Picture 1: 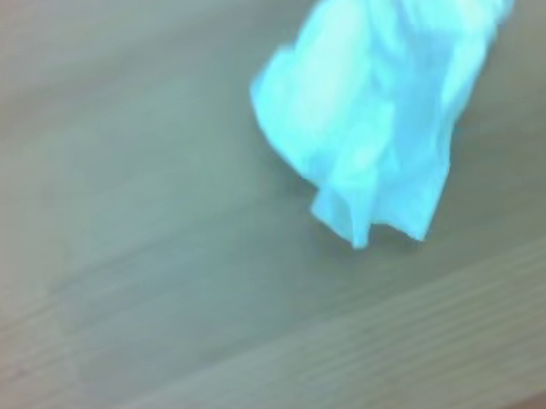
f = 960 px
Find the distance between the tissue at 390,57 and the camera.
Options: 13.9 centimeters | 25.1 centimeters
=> 25.1 centimeters
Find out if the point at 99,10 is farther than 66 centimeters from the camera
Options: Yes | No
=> No
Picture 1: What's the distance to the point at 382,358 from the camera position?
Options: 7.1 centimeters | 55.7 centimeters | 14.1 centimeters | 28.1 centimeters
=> 28.1 centimeters
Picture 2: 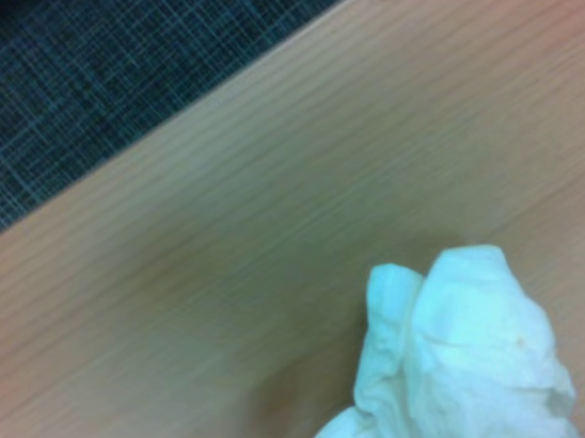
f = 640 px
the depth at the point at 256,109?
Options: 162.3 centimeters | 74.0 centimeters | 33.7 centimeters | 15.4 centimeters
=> 15.4 centimeters
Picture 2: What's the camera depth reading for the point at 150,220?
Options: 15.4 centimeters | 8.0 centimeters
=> 15.4 centimeters
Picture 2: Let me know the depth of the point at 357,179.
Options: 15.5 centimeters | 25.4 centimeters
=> 15.5 centimeters
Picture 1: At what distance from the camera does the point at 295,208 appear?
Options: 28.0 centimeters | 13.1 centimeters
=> 28.0 centimeters
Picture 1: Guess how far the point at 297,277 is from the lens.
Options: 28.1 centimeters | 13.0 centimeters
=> 28.1 centimeters
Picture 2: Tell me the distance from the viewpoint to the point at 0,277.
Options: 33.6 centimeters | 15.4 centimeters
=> 15.4 centimeters
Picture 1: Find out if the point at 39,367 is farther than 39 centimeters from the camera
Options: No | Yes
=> No
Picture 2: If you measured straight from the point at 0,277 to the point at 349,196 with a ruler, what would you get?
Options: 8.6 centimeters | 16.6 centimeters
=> 8.6 centimeters
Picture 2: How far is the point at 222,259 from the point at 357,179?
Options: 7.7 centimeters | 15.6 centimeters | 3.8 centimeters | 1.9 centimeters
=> 3.8 centimeters
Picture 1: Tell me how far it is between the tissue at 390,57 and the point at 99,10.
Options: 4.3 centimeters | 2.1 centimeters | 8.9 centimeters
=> 8.9 centimeters
